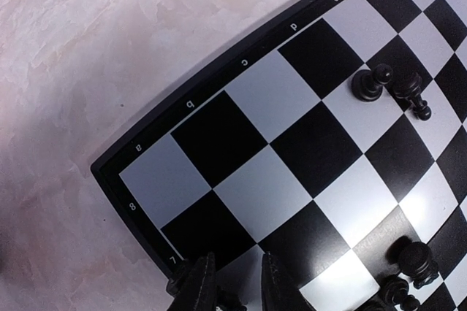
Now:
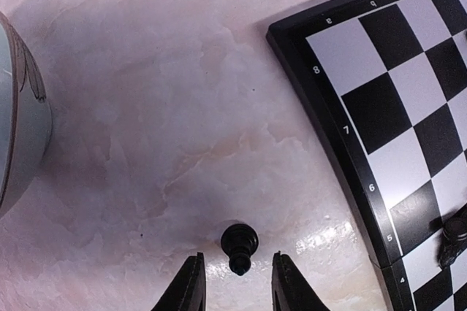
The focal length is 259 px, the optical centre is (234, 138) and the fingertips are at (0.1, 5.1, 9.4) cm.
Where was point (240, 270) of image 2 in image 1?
out of view
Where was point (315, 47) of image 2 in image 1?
[128, 182]
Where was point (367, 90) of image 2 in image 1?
[191, 215]
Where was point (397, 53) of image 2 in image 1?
[223, 163]
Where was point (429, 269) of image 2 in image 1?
out of view
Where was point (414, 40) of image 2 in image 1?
[249, 133]
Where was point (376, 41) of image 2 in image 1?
[194, 155]
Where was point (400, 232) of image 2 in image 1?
out of view
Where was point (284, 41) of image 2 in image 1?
[101, 182]
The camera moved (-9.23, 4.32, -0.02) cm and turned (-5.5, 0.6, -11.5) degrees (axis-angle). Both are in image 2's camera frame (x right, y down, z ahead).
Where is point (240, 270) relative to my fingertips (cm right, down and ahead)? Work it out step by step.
Match in image 1: out of view, so can't triangulate
Depth ≈ 9.9 cm
Right of the camera ≈ 0.2 cm
Down from the camera ≈ 5.6 cm
From the fingertips = (right, down, depth) − fingertips = (0.2, 5.6, 9.9) − (0.1, 5.1, 9.4) = (0.1, 0.5, 0.5) cm
Between the fingers? yes
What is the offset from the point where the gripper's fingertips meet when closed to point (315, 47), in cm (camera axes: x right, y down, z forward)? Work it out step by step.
Match in image 1: (128, 182)
Lens distortion: large, but it has little effect on this depth
With the camera's turn undone = (128, 182) rotated by (5.5, -0.6, 11.5) degrees = (122, 135)
Parallax in x = 122 − 315 = -193 px
Pixels from centre = 122 − 234 = -112 px
Depth = (focal length × move right − pixels from centre × move ahead) / parallax = (259 × (-9.23) − (-112) × (-0.02)) / (-193) = (-2390.57 − 2.24) / (-193) = -2392.81 / (-193) = 12.4 cm
Right of the camera ≈ 4.2 cm
Down from the camera ≈ -4.7 cm
From the fingertips = (right, down, depth) − fingertips = (4.2, -4.7, 12.4) − (0.1, 5.1, 9.4) = (4.1, -9.8, 3.0) cm
Between the fingers? no
